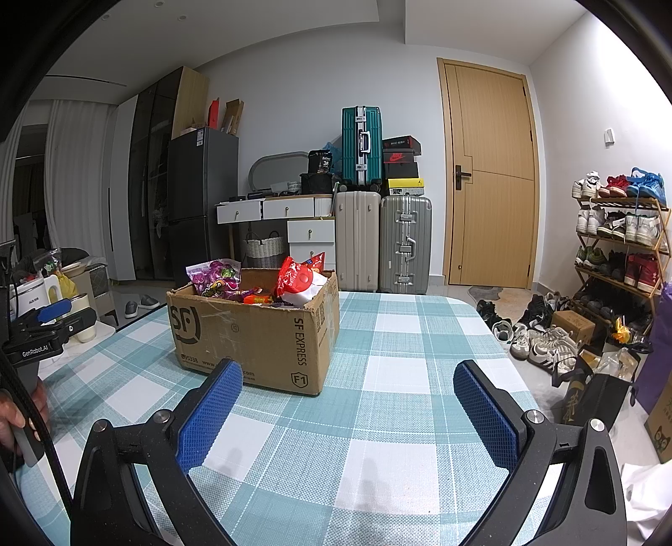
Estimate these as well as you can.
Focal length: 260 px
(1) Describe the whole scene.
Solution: A table with a blue and white checked cloth fills the foreground, with an open box of brightly wrapped packages on it and black gripper jaws with blue pads at the near edge. Behind it are stacked suitcases, white drawers, a dark fridge and a wooden door. Shoes fill a rack and the floor on the right, and a hand holds another black device on the left.
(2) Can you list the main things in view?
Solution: Table, cardboard box, snack packages, suitcases, door, shoes, fridge
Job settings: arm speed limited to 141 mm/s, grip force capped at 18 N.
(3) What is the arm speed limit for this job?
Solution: 141 mm/s
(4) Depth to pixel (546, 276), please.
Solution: Approx. 1.84 m.
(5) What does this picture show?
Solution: An open cardboard box holding snack packages sits on a checked tablecloth in a home, with gripper jaws in the foreground.
